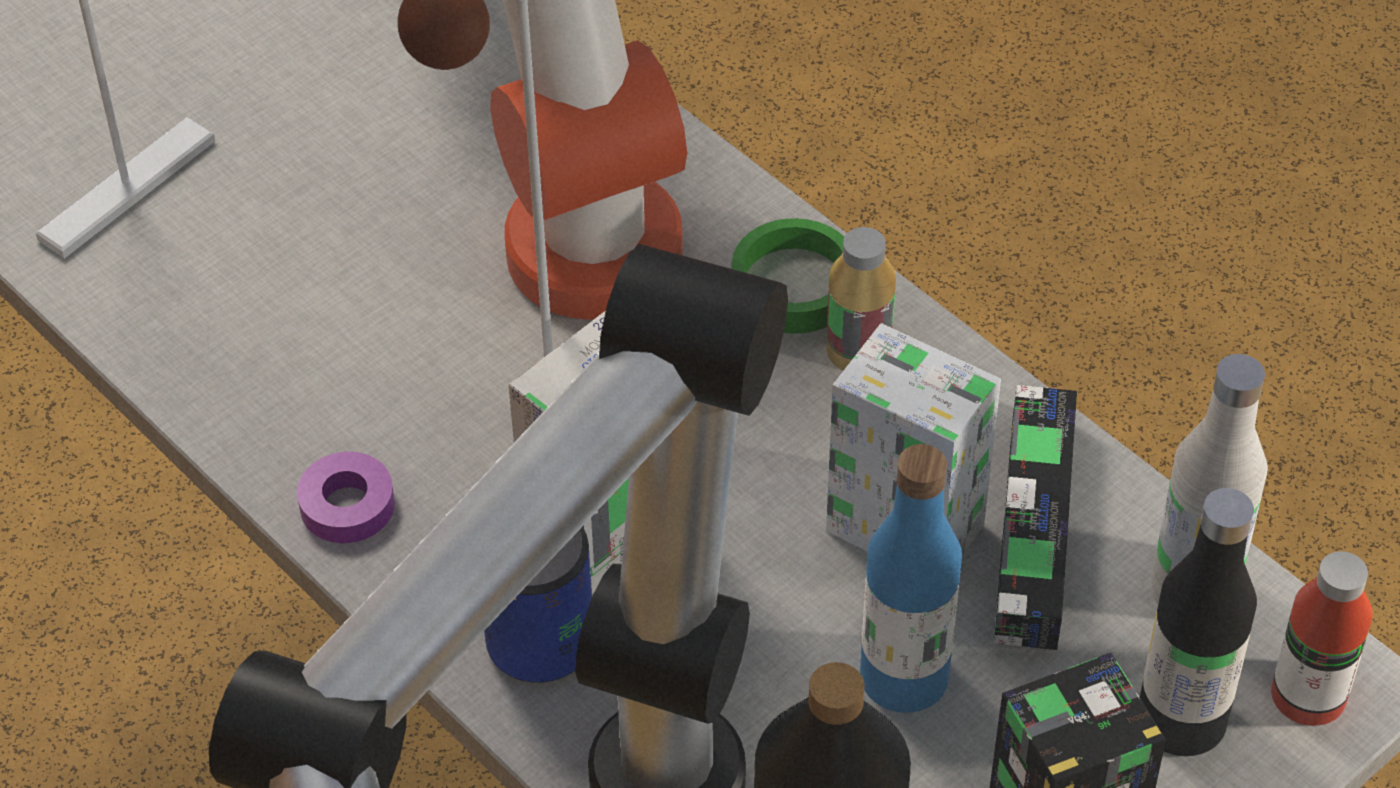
What's the z-distance of the bottle at column 1323, row 642 from the camera in feet?

The depth at the bottle at column 1323, row 642 is 6.0 feet.

4 feet: is the spot at pixel column 58, row 0 farther than that from the camera? Yes or no?

Yes

what depth is the box at column 901, row 414 at
(Unit: feet)

Seen from the camera, the box at column 901, row 414 lies at a depth of 6.1 feet.

What distance is the spot at pixel column 325, row 110 from the camera at in feet?

The estimated depth of the spot at pixel column 325, row 110 from the camera is 7.4 feet.

Looking at this photo, is the spot at pixel column 61, row 305 farther from the camera than the spot at pixel column 1242, row 425? Yes or no?

Yes

As seen in the photo, which lies farther from the camera: the spot at pixel column 510, row 633 or the spot at pixel column 633, row 363?

Of the two, the spot at pixel column 510, row 633 and the spot at pixel column 633, row 363, the farther is the spot at pixel column 510, row 633.

